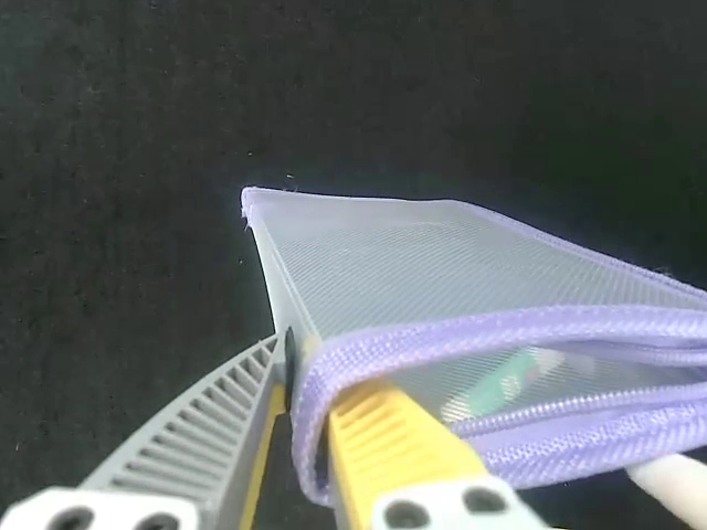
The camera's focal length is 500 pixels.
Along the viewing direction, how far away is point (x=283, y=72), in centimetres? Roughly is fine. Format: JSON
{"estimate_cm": 31}
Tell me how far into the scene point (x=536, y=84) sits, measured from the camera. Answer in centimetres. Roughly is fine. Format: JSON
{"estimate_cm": 32}
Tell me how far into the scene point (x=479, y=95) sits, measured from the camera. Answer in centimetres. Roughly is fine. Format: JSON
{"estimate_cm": 32}
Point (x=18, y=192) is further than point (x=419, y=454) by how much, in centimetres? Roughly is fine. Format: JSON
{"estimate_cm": 21}
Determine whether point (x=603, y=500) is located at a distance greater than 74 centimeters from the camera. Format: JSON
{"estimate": false}
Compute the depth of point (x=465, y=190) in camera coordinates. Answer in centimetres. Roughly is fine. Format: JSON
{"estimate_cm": 31}
